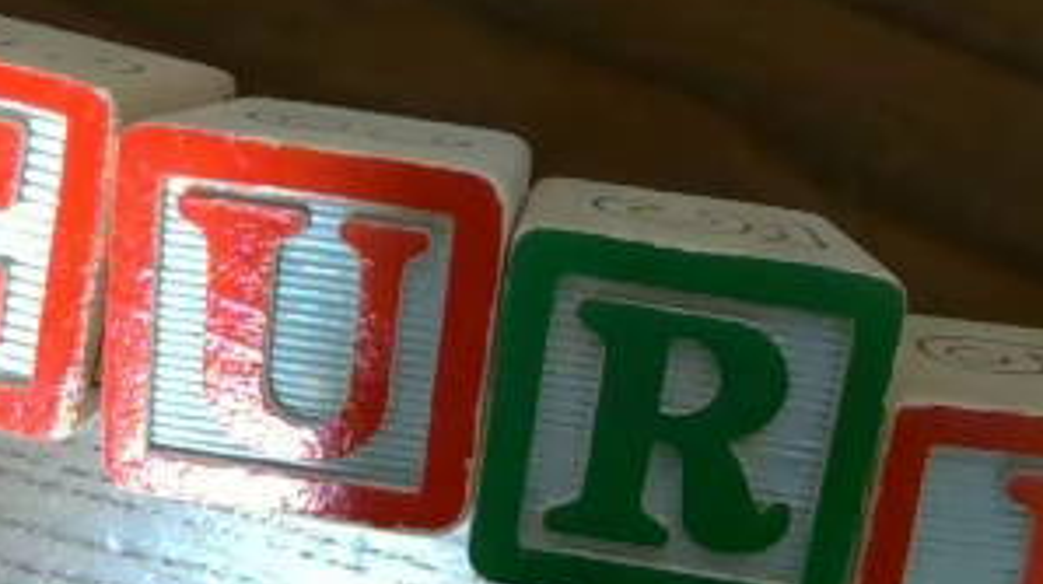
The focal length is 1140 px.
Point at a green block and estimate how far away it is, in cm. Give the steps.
Position in the image: (701, 316)
Opposite edges: (493, 369), (875, 439)
Span in pixels = sqrt((875 - 493)^2 + (439 - 369)^2) = 388 px
Real span ≈ 3.0 cm
Depth = focal length * real span / span in pixels = 1140 * 3.0 / 388 = 8.8 cm
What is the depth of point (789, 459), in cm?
8.7
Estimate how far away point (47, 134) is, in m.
0.085
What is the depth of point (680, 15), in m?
0.110
